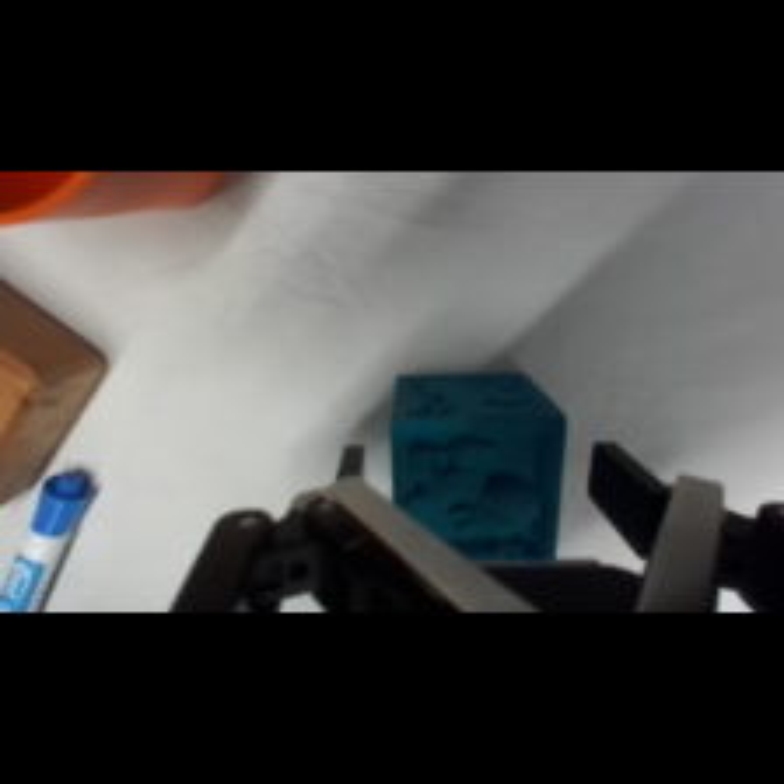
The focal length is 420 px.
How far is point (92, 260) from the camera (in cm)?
17.0
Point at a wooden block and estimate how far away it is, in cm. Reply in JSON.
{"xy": [50, 372], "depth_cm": 15.5}
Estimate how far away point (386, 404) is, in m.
0.18
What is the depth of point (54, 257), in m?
0.17
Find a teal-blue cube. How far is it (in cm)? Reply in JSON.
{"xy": [477, 460], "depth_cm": 13.6}
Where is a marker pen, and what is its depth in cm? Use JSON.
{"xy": [68, 498], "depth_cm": 18.8}
